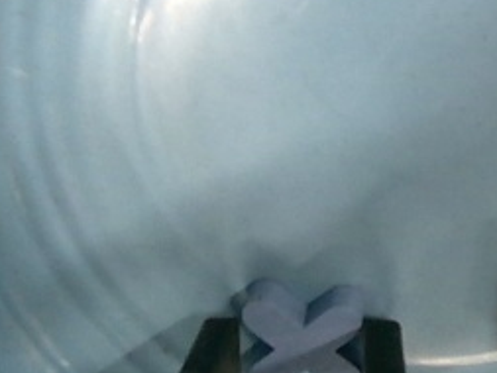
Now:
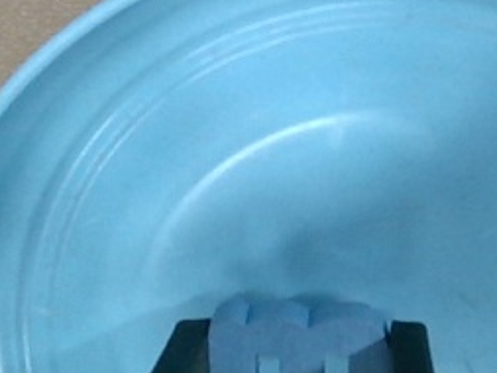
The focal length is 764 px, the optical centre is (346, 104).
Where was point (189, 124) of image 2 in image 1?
out of view
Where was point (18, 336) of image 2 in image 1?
out of view
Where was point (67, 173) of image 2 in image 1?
out of view
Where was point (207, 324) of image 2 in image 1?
on the gripper
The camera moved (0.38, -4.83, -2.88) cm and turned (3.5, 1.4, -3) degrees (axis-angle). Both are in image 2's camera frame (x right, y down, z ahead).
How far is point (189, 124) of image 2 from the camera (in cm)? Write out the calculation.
Match in image 1: out of view, so can't triangulate
Estimated depth ~ 16.2 cm
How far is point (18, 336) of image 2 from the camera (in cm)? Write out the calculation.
Match in image 1: out of view, so can't triangulate
Estimated depth ~ 17.1 cm
